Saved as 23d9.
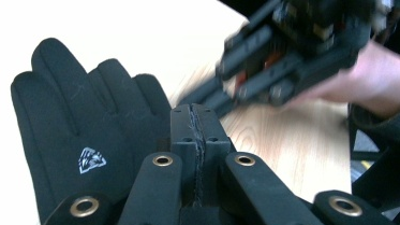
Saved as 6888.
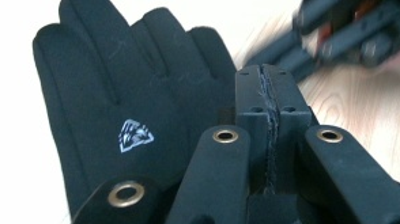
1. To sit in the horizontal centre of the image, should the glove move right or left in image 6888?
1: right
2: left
1: right
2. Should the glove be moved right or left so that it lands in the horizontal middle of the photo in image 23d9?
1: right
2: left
1: right
